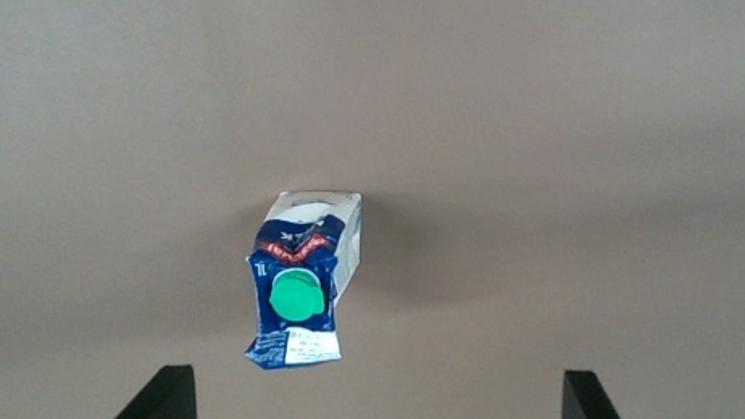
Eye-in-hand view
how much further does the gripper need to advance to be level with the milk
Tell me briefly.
Roughly 23.4 cm ahead of the tips.
